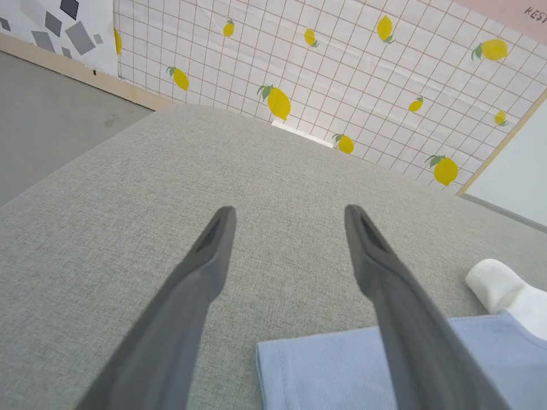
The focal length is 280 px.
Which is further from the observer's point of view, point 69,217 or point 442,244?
point 442,244

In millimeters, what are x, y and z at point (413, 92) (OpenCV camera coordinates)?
(375, -302, 733)

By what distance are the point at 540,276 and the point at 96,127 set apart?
40.07 inches

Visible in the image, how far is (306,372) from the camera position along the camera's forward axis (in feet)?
0.54

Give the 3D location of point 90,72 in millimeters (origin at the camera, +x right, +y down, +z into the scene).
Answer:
(-603, -436, 906)

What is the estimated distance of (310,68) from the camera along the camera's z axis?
757 millimetres

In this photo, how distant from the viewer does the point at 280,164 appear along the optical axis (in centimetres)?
32.4

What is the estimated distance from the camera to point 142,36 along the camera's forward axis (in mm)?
802

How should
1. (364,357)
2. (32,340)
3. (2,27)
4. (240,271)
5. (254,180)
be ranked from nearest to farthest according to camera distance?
(32,340) → (364,357) → (240,271) → (254,180) → (2,27)

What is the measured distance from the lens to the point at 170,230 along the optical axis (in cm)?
22.0

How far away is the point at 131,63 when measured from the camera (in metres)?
0.86

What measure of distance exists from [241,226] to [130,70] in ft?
2.90

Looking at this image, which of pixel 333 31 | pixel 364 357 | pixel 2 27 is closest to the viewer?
pixel 364 357

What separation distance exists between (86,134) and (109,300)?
0.79m

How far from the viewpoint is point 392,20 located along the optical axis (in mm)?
649

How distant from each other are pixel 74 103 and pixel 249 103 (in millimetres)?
551

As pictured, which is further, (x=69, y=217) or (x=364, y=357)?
(x=69, y=217)

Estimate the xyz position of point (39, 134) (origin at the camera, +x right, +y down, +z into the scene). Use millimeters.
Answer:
(-621, -188, 734)

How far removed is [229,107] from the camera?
877 mm

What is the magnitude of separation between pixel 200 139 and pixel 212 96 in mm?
607

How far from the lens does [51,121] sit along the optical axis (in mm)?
783

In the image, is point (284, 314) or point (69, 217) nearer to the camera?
point (284, 314)

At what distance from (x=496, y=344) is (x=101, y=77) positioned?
1.15 m
